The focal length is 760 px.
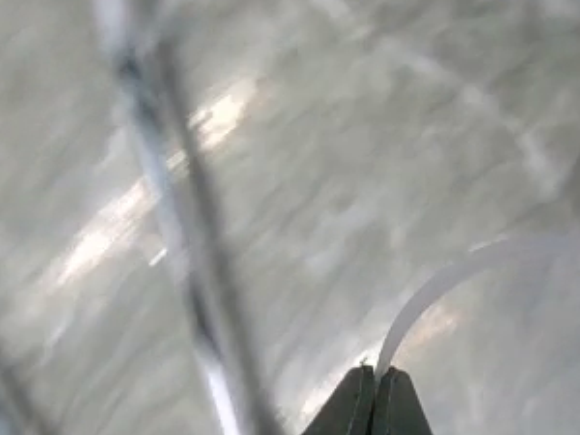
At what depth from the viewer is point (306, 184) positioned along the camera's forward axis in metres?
0.22

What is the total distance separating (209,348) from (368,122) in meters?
0.09

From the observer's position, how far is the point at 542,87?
0.657ft

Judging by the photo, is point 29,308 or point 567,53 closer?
point 567,53

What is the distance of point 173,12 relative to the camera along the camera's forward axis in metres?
0.22

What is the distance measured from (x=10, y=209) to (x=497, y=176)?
14.8 centimetres

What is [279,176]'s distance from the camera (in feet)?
0.74

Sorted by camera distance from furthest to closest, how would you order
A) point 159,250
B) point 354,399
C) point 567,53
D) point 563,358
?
point 159,250 → point 563,358 → point 567,53 → point 354,399

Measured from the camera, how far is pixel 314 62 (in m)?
0.21

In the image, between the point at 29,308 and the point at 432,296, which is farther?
the point at 29,308

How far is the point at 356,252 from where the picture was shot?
0.743 ft

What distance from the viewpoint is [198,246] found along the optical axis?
238mm

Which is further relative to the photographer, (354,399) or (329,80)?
(329,80)

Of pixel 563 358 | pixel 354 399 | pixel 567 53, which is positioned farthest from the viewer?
pixel 563 358

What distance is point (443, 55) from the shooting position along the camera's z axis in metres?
0.20

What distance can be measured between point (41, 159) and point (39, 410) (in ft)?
0.29

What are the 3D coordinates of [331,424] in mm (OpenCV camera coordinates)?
(6, 30, 109)

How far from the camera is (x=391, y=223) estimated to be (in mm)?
221

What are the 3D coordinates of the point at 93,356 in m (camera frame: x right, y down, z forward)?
(-0.064, 0.046, 0.259)

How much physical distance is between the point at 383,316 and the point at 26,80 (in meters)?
0.12

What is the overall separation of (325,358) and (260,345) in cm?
2.1

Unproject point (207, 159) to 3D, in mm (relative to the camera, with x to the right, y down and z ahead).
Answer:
(-23, -16, 229)

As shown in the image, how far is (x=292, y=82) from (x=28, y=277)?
10.8 centimetres
